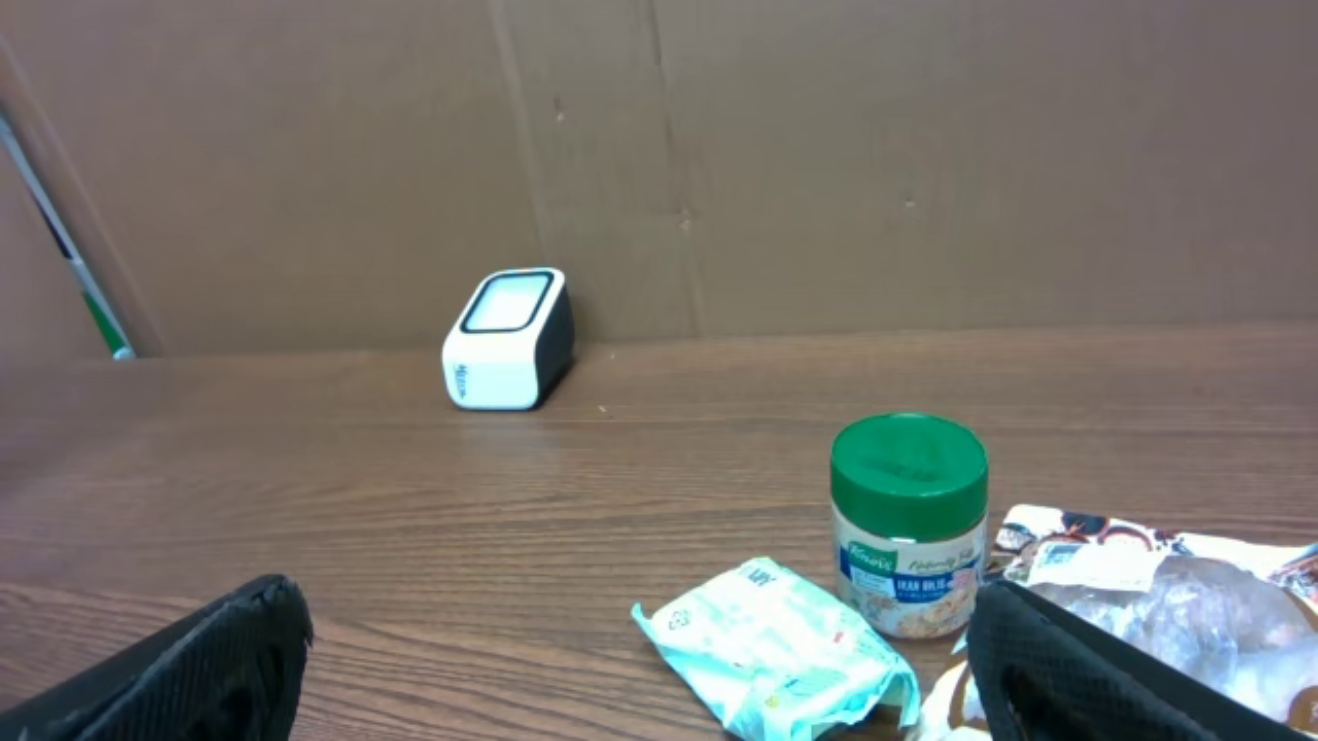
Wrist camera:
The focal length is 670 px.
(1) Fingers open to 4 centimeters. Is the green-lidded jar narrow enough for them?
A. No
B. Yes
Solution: A.
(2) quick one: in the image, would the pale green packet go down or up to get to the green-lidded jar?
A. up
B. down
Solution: A.
